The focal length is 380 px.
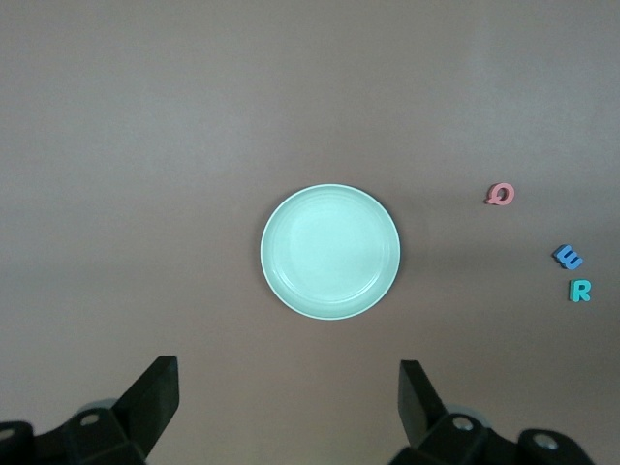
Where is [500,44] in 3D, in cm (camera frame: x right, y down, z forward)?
(25.4, -26.1, 50.4)

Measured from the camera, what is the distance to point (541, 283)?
56.8 cm

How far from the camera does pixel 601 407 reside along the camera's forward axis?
1.989 feet

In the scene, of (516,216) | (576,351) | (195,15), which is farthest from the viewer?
(576,351)

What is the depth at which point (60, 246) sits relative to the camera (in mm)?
564

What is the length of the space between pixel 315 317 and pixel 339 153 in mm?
240

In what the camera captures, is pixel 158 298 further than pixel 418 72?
Yes

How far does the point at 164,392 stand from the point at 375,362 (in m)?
0.505

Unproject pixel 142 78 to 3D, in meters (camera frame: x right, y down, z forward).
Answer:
(-0.236, -0.219, 0.517)

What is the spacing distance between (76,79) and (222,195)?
0.255 m

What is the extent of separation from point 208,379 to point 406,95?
0.527 metres

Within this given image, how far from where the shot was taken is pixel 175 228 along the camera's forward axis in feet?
1.829

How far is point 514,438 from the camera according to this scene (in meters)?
0.615

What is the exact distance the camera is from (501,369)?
1.952ft

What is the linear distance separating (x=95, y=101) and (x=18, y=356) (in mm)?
425

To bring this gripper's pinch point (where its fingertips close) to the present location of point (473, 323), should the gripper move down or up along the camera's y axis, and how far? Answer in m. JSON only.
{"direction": "down", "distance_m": 0.072}

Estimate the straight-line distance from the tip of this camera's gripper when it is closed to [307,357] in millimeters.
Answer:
449

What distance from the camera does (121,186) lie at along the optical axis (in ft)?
1.793

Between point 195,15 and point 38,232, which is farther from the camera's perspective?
point 38,232

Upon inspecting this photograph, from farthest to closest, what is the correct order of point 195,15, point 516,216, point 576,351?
point 576,351 > point 516,216 > point 195,15

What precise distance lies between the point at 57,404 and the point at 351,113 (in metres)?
0.660

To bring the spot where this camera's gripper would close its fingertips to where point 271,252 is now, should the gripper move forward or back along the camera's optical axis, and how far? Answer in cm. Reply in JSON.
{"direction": "forward", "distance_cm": 38.6}

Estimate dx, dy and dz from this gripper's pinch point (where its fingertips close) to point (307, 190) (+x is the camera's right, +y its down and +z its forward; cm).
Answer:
(0.3, -12.6, 35.4)

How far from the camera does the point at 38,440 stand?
10.3 centimetres

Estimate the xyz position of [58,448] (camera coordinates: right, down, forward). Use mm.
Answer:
(-68, 56, 99)

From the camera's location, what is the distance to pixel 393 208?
0.549 m

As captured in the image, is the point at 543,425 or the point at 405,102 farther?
the point at 543,425
